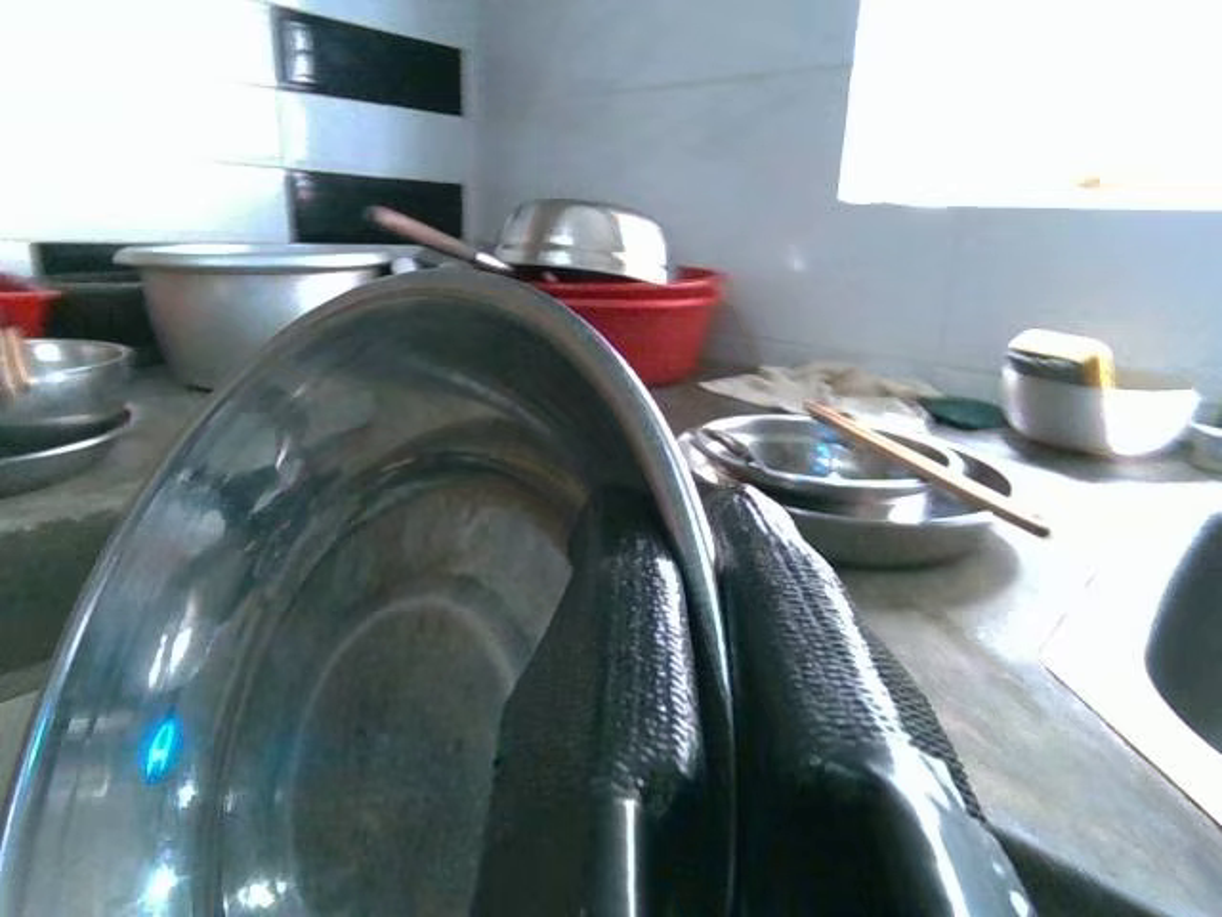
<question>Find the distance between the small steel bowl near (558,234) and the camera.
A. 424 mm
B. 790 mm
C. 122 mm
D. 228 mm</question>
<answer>B</answer>
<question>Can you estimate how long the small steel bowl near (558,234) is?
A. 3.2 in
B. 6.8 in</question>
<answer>B</answer>
